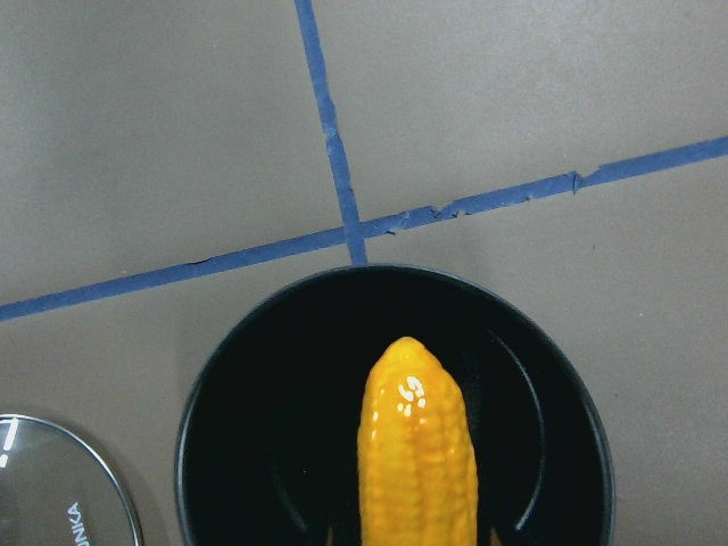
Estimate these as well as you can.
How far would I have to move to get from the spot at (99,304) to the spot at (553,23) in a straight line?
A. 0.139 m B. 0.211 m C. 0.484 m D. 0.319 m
D

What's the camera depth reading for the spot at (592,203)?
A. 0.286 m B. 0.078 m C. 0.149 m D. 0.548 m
A

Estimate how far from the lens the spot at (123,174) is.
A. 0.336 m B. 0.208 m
A

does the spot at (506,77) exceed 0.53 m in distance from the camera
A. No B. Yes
A

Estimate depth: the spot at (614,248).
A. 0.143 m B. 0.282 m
B

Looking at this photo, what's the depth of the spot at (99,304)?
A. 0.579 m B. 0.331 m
B

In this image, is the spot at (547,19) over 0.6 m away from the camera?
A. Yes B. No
B

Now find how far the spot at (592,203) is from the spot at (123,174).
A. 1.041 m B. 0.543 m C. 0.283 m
C

